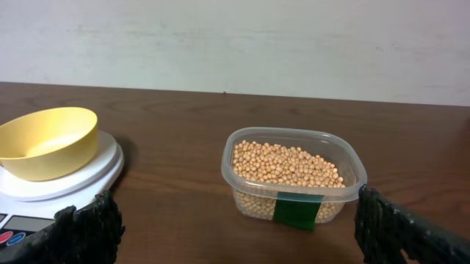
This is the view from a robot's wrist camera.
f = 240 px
1. Against the yellow scoop located at (49, 138), is the scale located at (33, 200) down or up in the picture?
down
2. So in this frame, is the yellow scoop located at (49, 138) off to the right or the left of the gripper?
left
3. Would the fingers be to the right of the scale located at (33, 200) in this picture?
yes
